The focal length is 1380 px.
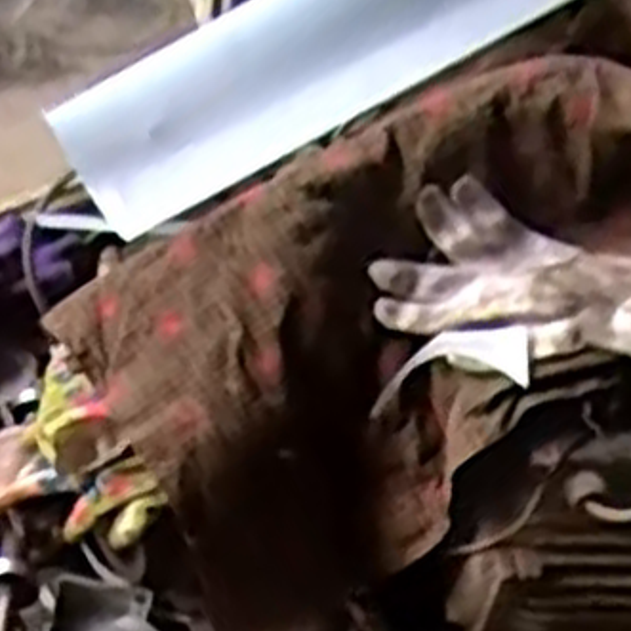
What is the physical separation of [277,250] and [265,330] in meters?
0.068

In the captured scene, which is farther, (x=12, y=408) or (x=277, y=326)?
(x=12, y=408)

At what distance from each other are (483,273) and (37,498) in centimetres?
35.7

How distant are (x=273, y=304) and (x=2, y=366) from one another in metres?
0.341

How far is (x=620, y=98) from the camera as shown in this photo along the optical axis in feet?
3.216

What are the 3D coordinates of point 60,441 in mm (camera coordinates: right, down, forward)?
(-174, 86, 931)

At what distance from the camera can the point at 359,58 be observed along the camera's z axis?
3.519ft

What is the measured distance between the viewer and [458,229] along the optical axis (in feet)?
3.245

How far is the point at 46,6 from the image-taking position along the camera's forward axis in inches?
62.43

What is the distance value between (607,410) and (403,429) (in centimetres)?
14.0

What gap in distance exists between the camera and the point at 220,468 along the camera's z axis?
904 millimetres

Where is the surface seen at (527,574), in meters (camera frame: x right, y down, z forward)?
(0.147, 0.180, 0.961)

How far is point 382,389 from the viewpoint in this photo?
95.9cm

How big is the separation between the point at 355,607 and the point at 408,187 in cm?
30.4

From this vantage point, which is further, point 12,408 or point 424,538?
point 12,408

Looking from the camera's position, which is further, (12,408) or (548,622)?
(12,408)

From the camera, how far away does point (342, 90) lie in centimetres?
107.6

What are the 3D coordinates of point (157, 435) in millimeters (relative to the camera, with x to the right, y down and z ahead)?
(-105, 80, 909)

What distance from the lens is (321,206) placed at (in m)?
0.970

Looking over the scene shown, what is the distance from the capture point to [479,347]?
954 millimetres

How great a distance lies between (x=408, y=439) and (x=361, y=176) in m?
0.188
